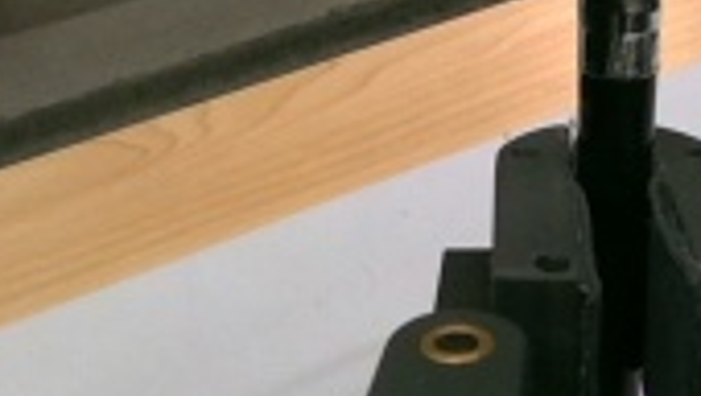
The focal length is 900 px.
From the viewpoint of this photo, the spot at (694, 96) is 310 mm away.
Along the camera's viewing axis, the spot at (63, 2) is 1578 mm out.
The actual distance between the spot at (63, 2) and the spot at (364, 270) is close to 1423 mm.
The distance from the camera to the spot at (364, 270) comes out to 281 mm.
